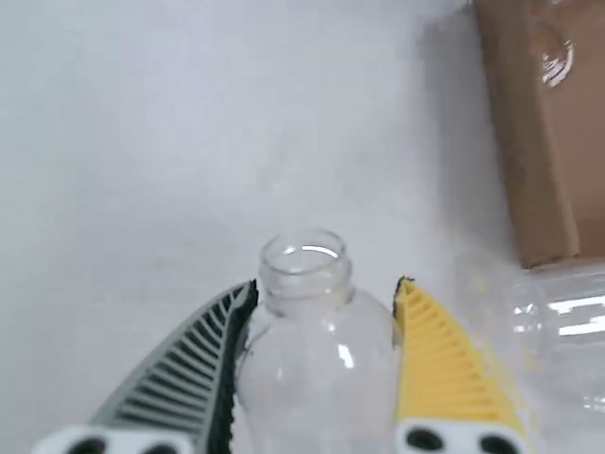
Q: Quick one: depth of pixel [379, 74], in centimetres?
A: 22.7 centimetres.
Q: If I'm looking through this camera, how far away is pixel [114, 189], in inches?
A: 9.7 inches.
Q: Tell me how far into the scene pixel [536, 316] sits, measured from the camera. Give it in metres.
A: 0.200 metres.
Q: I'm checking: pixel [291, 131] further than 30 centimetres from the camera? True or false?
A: False.
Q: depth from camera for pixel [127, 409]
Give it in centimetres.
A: 8.2 centimetres.
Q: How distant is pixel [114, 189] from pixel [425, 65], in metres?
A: 0.185 metres.
